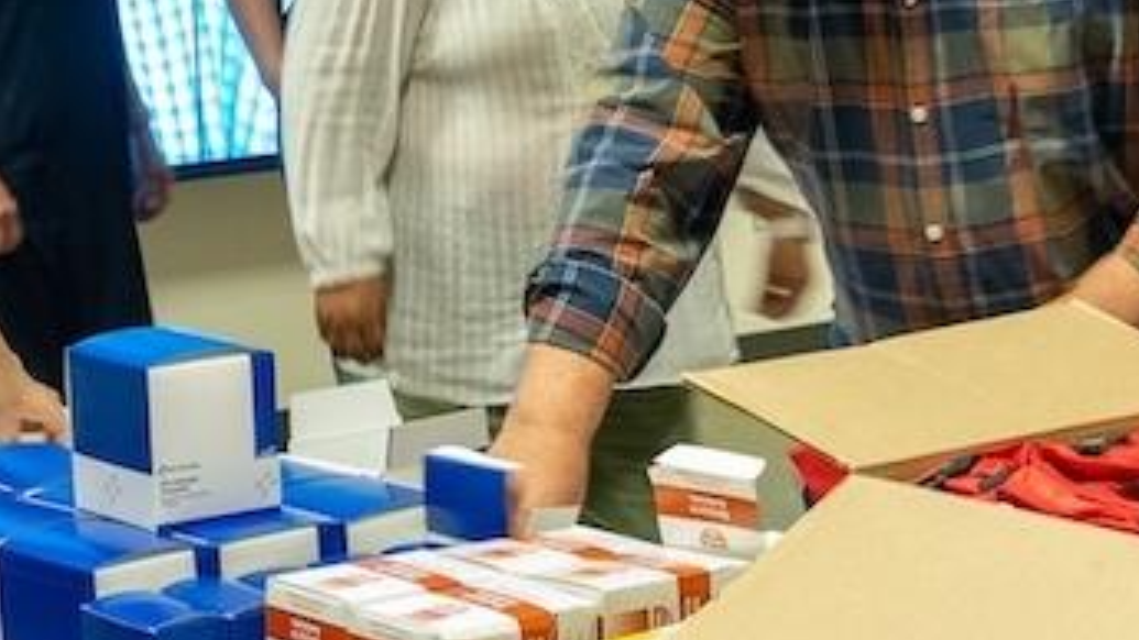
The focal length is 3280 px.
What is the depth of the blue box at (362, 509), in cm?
236.7
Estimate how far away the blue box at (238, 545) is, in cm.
229.8
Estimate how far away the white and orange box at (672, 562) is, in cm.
218.6
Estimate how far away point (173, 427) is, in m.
2.32
